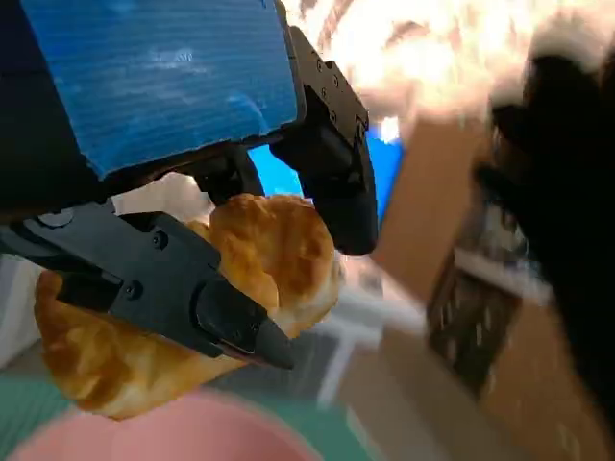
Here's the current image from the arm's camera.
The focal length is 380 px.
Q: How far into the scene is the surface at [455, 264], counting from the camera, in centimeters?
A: 297.4
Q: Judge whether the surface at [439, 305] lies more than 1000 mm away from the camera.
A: Yes
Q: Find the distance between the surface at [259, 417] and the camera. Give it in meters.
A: 0.290
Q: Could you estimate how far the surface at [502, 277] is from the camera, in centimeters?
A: 267.2
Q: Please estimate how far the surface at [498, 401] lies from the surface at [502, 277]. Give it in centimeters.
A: 85.0
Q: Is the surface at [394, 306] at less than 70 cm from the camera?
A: No
